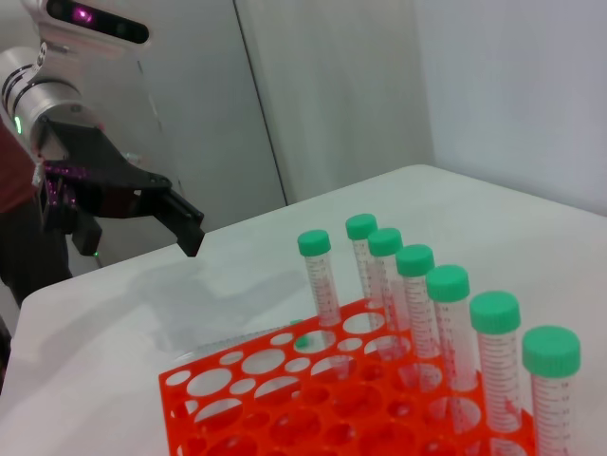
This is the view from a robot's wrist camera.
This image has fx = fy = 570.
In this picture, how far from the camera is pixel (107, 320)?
Close to 660 millimeters.
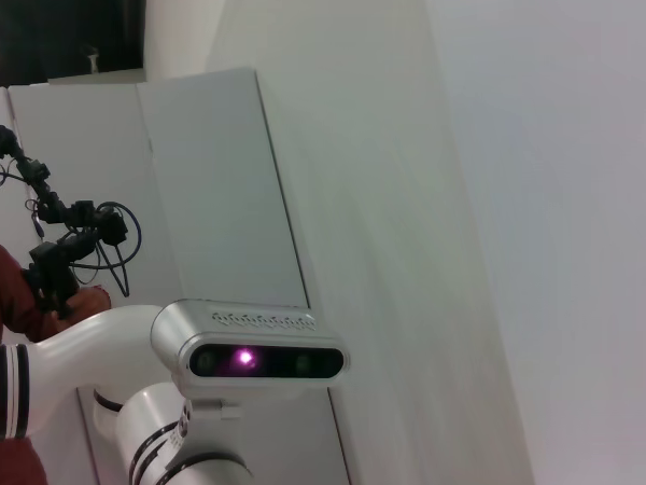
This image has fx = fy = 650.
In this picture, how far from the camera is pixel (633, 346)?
Close to 581 millimeters.
